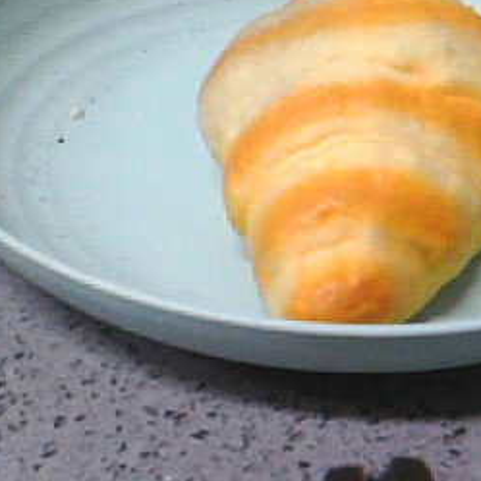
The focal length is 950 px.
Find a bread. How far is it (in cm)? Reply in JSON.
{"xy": [367, 136], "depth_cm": 18.8}
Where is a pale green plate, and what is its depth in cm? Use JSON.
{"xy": [14, 124], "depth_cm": 24.0}
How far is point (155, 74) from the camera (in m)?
0.27
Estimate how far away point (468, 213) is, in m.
0.20
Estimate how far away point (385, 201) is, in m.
0.18
